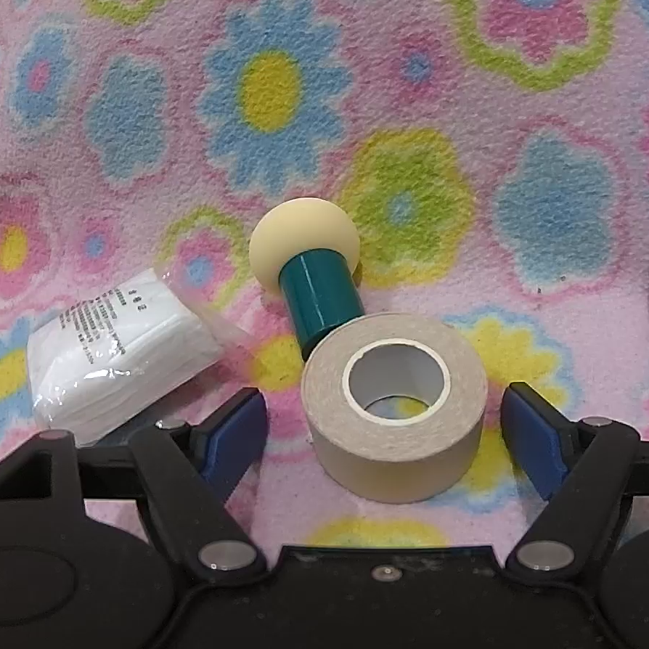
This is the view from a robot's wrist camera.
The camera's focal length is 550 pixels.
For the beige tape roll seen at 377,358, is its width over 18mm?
Yes.
